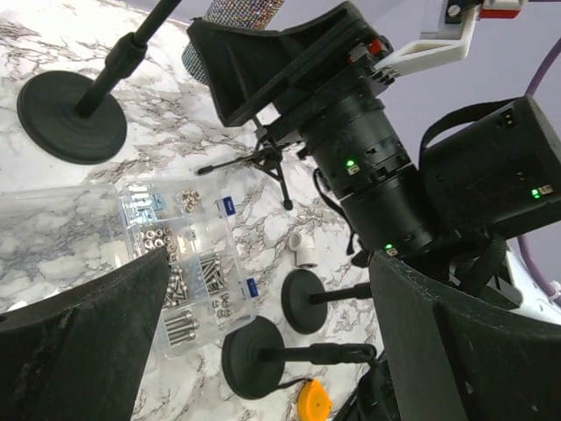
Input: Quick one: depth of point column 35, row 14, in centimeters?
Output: Its depth is about 39.9cm.
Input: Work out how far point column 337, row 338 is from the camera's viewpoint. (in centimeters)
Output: 63.6cm.
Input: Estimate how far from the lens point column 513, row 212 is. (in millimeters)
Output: Somewhere near 179mm.
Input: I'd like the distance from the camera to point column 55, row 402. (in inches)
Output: Point column 55, row 402 sits about 2.9in away.
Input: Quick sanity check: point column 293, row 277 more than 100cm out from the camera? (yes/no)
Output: no
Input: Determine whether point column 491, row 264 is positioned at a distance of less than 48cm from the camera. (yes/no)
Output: yes
